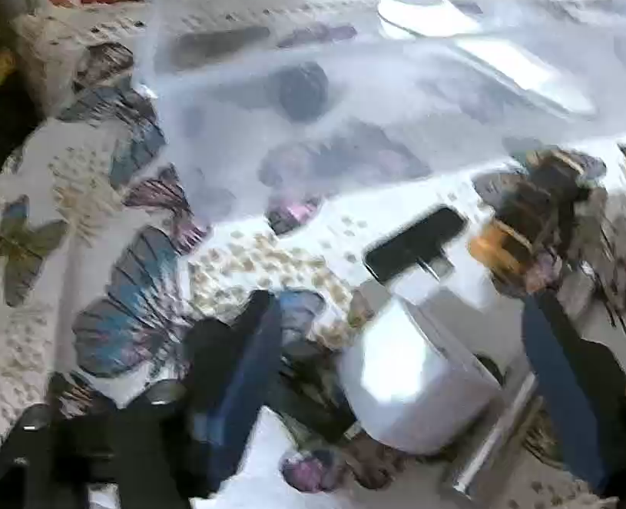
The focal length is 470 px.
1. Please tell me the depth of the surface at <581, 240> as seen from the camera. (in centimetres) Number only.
17.8
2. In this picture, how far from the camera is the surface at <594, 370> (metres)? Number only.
0.073
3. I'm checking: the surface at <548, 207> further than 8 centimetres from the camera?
Yes
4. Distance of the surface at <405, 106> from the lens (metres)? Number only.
0.174
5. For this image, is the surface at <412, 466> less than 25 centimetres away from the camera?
Yes
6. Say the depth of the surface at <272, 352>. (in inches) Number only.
4.1
